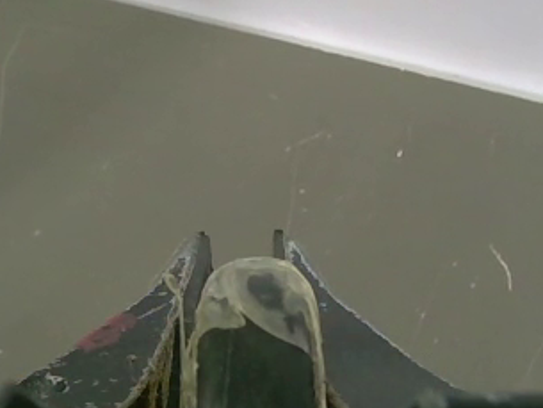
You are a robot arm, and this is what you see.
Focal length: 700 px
> what is distance of the point at (328, 91) to the camera
(Unit: millimeters) Leave out the unit.
649
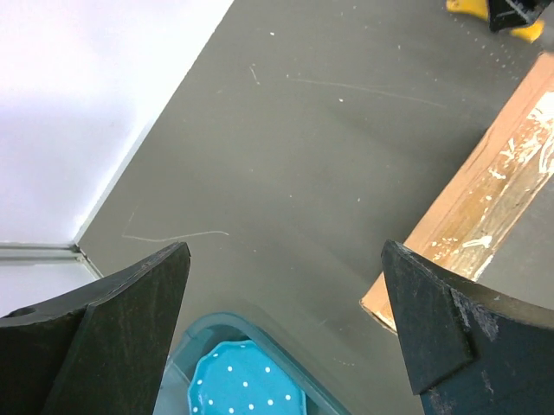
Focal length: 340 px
> what is distance of the point at (41, 313) to the camera
(Unit: millimeters) Leave out the unit.
73
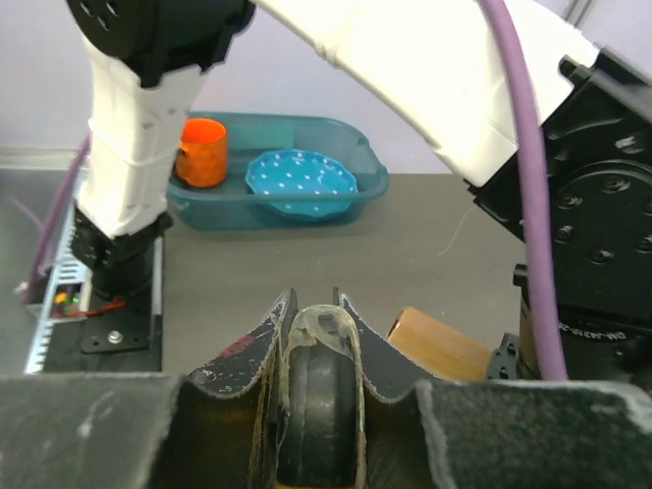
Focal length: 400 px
> what is distance of the point at (379, 293) to the camera
(Unit: millimeters) Leave out the unit.
579
